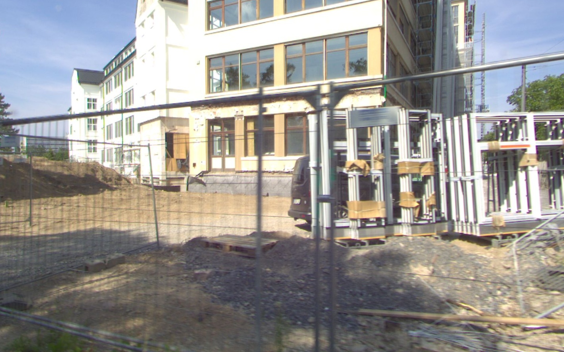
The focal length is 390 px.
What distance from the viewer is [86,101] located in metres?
73.6

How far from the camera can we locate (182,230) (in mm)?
9648

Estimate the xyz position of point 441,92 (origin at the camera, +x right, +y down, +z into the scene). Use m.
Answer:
(14.50, -7.41, 36.83)

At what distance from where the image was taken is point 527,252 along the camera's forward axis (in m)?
7.05

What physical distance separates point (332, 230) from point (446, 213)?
2.47 m

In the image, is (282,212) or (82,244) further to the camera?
(282,212)

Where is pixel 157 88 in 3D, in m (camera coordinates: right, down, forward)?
(-12.25, -8.26, 37.58)

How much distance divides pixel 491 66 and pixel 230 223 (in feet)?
31.5

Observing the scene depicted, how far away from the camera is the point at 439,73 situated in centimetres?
213

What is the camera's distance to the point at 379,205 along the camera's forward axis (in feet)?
23.6

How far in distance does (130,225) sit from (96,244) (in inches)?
104

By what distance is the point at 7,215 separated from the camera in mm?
11489

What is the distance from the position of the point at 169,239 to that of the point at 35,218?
5645 millimetres

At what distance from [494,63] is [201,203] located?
48.4ft

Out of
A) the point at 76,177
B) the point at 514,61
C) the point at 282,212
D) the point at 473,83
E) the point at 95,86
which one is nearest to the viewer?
the point at 514,61

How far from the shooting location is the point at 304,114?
78.7 feet

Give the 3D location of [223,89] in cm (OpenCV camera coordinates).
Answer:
(-403, -566, 2633)

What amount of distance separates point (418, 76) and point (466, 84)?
71.4 meters

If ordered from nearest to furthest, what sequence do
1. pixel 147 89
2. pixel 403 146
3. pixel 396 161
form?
1. pixel 396 161
2. pixel 403 146
3. pixel 147 89

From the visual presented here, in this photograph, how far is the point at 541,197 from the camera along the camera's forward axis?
316 inches

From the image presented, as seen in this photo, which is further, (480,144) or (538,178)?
(538,178)

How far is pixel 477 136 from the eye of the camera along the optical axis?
7.77m

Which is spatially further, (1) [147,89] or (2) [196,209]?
(1) [147,89]
